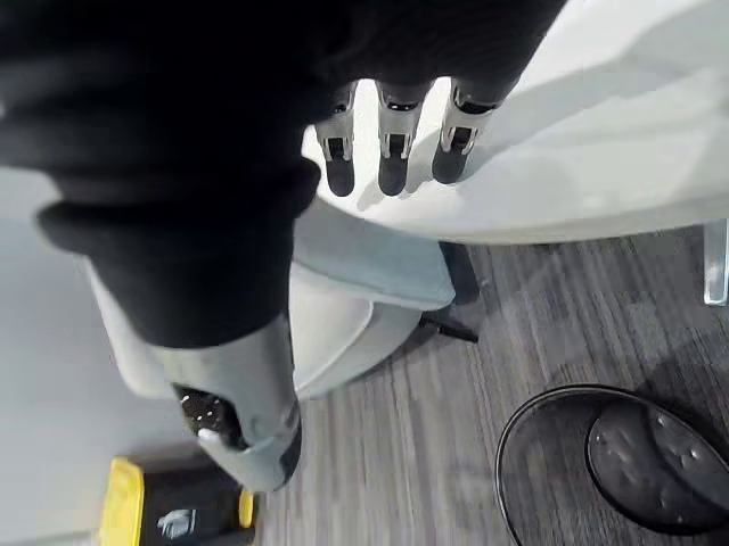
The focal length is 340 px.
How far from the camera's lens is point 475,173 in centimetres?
11.7

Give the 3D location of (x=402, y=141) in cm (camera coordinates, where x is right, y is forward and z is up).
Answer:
(1.6, 11.1, 4.7)

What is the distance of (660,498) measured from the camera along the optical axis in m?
0.480

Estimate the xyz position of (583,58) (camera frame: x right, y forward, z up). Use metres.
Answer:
(0.061, 0.090, 0.060)

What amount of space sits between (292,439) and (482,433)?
0.826 meters

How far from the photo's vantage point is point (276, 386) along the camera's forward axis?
6.9cm

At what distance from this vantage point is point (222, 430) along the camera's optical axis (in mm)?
72

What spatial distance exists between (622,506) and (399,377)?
20.20 inches

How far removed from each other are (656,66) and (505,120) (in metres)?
0.041

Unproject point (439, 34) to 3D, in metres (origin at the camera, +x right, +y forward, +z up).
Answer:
(0.012, 0.049, 0.036)

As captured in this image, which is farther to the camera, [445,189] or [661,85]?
[445,189]

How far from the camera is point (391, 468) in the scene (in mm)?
912

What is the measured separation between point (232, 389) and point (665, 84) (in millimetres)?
100

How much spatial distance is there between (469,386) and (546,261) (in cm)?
33.5

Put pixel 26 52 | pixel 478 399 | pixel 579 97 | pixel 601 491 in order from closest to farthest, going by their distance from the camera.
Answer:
pixel 26 52 < pixel 579 97 < pixel 601 491 < pixel 478 399

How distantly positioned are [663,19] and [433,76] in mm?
75

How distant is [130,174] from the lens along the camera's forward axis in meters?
0.043

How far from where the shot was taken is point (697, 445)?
1.539ft

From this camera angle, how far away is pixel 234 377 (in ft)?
0.210

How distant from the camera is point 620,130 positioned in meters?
0.071

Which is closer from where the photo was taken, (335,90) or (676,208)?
(335,90)

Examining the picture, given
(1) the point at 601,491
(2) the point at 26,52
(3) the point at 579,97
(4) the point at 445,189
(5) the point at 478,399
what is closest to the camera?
(2) the point at 26,52
